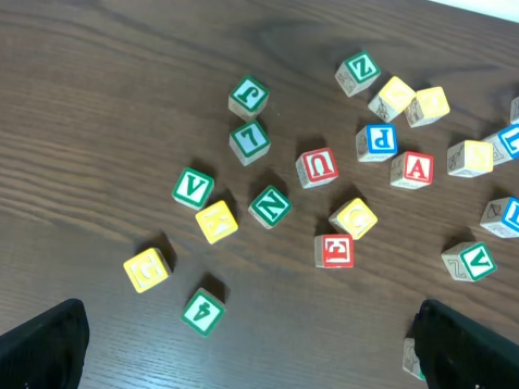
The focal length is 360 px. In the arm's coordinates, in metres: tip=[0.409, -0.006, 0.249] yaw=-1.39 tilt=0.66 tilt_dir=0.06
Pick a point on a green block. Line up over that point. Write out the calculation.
Green block: at (205, 311)
Spot straight below the gripper: (221, 282)
Offset right in the picture: about -0.015 m
Offset up in the picture: about -0.024 m
Picture right, in the arm's axes = (cos(yaw), sin(yaw)) = (cos(-1.39), sin(-1.39)) = (0.180, -0.984)
Picture up, in the arm's axes = (-sin(yaw), cos(yaw)) = (0.984, 0.180)
Move = offset right * picture right + offset up * picture up = -0.015 * (0.180, -0.984) + (-0.024) * (0.984, 0.180) = (-0.026, 0.010) m
Goal = tip + move = (0.409, -0.006) + (-0.026, 0.010) = (0.383, 0.004) m
Distance to move = sqrt((-0.026)^2 + 0.010^2) = 0.028 m
Lined up to begin with (within 0.02 m)? 0.028 >= 0.02, so no
